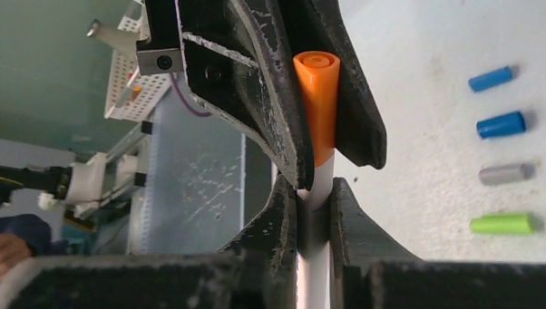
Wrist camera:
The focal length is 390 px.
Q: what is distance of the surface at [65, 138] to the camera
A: ~210 centimeters
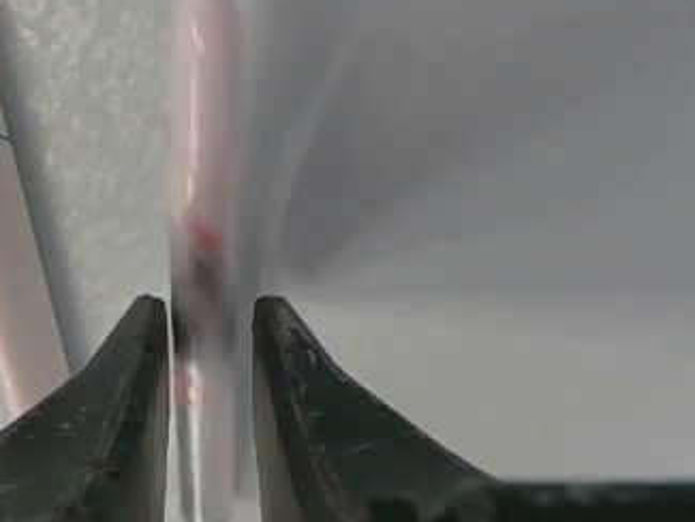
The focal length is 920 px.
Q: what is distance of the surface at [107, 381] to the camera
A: ~10 centimeters
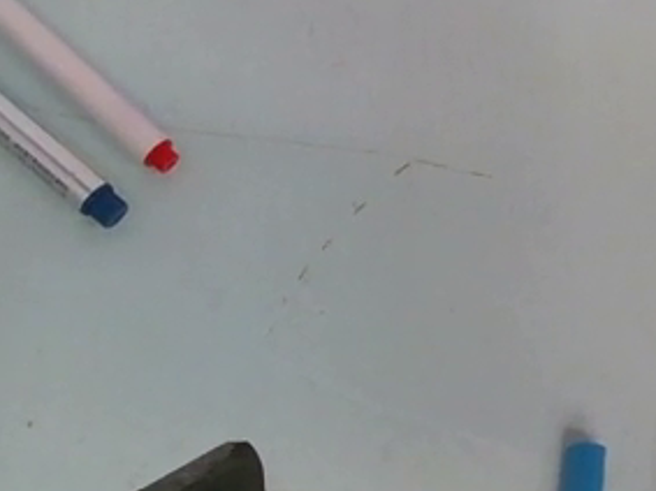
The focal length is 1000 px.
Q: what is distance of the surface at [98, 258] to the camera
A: ~29 centimeters
